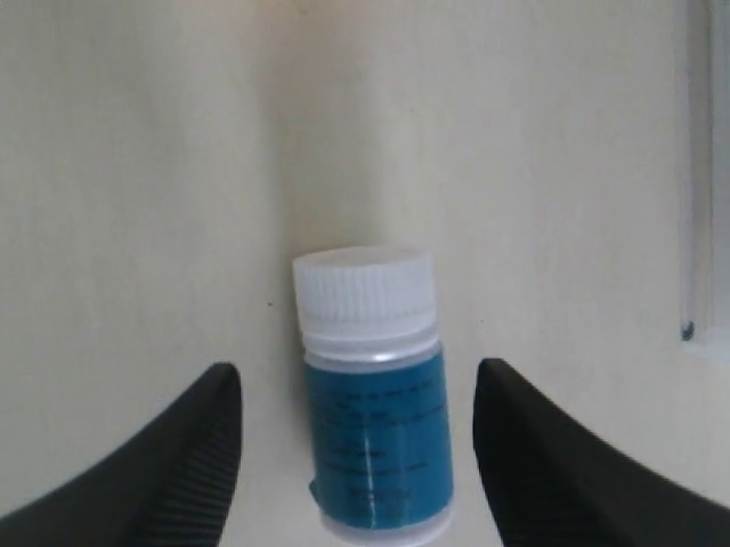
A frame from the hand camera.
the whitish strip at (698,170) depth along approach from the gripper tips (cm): 14
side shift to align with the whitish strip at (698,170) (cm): 15 to the right
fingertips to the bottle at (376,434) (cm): 2
